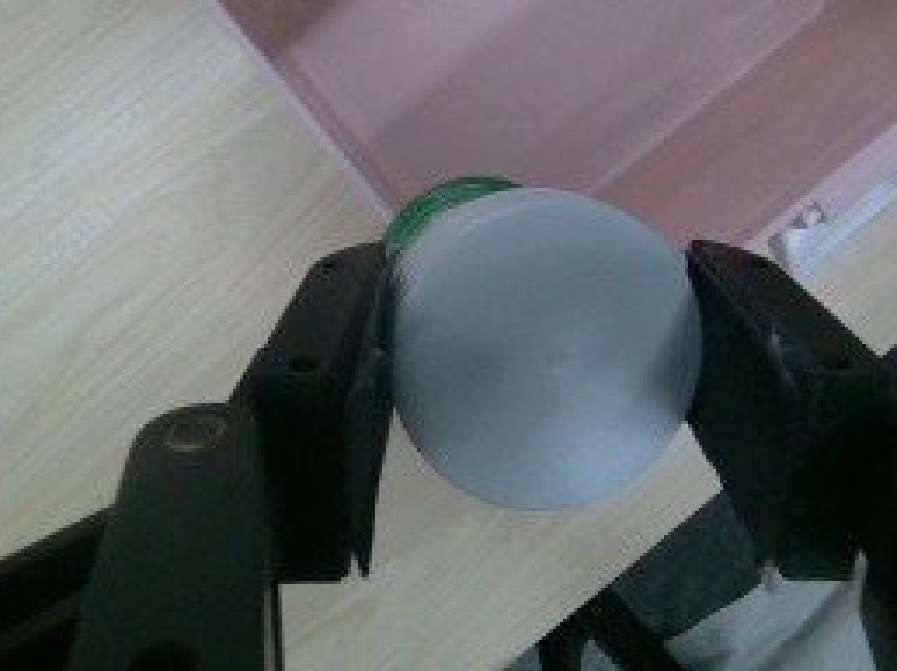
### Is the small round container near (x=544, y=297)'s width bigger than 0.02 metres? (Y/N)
Y.

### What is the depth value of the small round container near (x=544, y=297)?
Roughly 9.3 centimetres.

